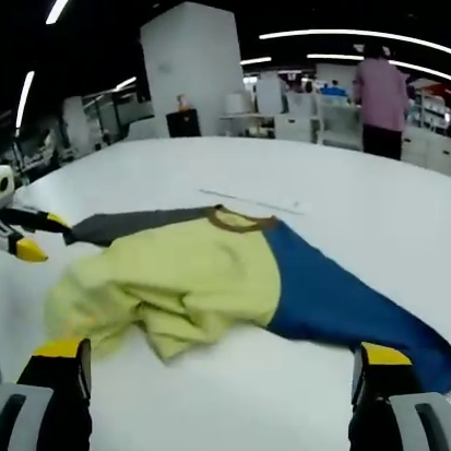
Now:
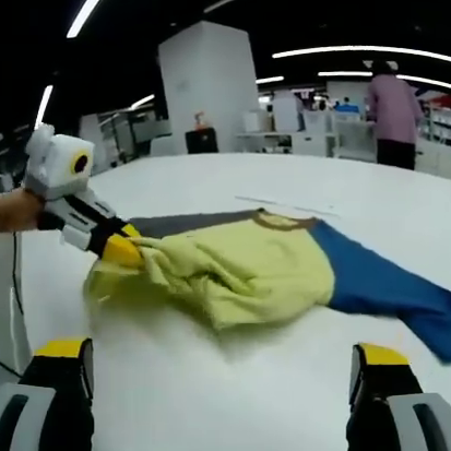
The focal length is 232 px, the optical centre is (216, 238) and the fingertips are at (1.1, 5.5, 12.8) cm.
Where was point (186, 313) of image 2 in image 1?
[128, 328]
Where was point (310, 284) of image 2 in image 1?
[252, 301]
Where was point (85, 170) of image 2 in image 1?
[8, 188]
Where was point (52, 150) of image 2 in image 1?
out of view
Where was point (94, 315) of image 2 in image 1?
[53, 326]
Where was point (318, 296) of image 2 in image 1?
[258, 316]
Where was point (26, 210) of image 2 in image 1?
out of view
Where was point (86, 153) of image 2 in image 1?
[7, 175]
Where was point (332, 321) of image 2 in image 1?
[273, 347]
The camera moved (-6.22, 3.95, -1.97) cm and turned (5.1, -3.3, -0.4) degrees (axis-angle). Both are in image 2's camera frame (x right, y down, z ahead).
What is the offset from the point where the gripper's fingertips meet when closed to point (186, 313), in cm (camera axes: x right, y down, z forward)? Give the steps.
Same point in image 1: (128, 328)
Lens distortion: too large to triangulate
Estimated depth ≈ 27.2 cm
Right of the camera ≈ -3.7 cm
Down from the camera ≈ 9.2 cm
From the fingertips = (right, down, depth) - fingertips = (-3.7, 9.2, 27.2) - (1.1, 5.5, 12.8) = (-4.8, 3.7, 14.4) cm
Between the fingers? no
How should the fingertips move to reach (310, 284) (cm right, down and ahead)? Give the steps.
Same point in image 1: (252, 301)
Lens distortion: too large to triangulate
Estimated depth ≈ 26.7 cm
Right of the camera ≈ 11.6 cm
Down from the camera ≈ 5.7 cm
From the fingertips = (right, down, depth) - fingertips = (11.6, 5.7, 26.7) - (1.1, 5.5, 12.8) = (10.5, 0.2, 13.9) cm
Between the fingers? no
